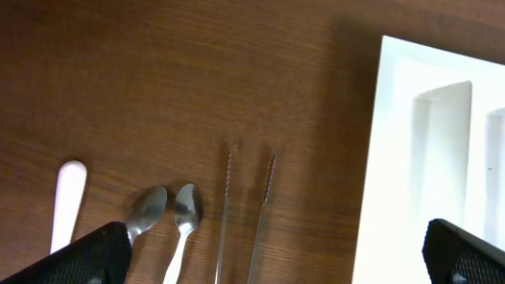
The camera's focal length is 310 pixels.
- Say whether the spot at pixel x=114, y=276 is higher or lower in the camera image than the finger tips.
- The spot at pixel x=114, y=276 is lower in the camera image.
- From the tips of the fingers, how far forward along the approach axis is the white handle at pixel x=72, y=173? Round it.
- About 15 cm, forward only.
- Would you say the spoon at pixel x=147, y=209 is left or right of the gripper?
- left
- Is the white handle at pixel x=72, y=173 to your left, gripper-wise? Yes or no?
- Yes.
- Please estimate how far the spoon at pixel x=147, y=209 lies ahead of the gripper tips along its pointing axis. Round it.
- About 14 cm along the axis.
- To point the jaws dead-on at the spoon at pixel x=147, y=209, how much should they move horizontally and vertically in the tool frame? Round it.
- Move 11 cm left and 11 cm down.
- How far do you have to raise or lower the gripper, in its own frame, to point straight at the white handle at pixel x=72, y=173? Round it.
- Move the gripper 8 cm down.
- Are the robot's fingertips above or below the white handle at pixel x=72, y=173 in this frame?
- In the frame, the robot's fingertips are below the white handle at pixel x=72, y=173.
